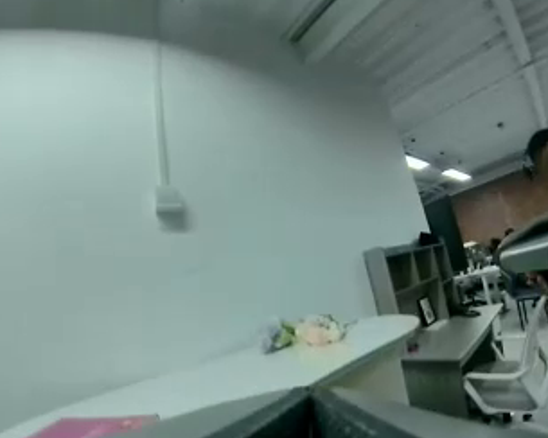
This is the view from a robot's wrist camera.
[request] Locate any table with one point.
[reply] (189, 383)
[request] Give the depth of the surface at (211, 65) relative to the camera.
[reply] around 1.30 metres
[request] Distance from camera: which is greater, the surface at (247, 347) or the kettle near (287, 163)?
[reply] No kettle in view, so I can't say.
